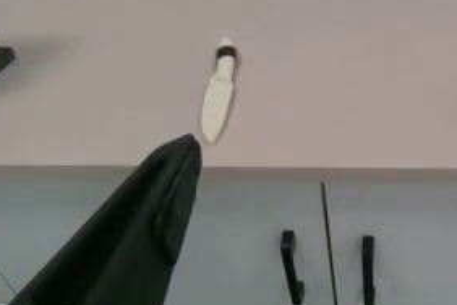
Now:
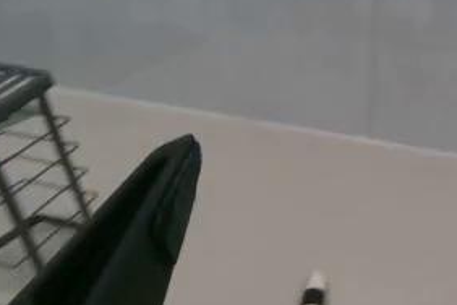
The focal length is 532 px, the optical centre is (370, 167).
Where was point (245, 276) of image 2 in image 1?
[159, 56]
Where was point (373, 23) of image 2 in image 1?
out of view
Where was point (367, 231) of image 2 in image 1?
[261, 12]
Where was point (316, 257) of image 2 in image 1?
[221, 34]
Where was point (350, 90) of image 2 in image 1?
out of view
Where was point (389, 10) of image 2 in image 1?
out of view
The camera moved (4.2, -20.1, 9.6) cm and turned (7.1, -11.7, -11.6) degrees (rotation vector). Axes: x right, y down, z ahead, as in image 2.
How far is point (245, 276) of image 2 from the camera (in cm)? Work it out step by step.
In image 1: (159, 56)
Lens distortion: small
Without the rotation = (159, 56) rotated by (-7.1, 11.7, 11.6) degrees = (297, 101)
Parallax in y = 101 − 276 = -175 px
Pixels from centre = 101 − 167 = -66 px
Depth = (focal length × move down − pixels from centre × move ahead) / parallax = (532 × (-20.1) − (-66) × 9.6) / (-175) = (-10693.2 − (-633.6)) / (-175) = -10059.6 / (-175) = 57.5 cm
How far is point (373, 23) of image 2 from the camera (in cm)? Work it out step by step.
In image 1: out of view, so can't triangulate
Depth by eye ≈ 79.9 cm
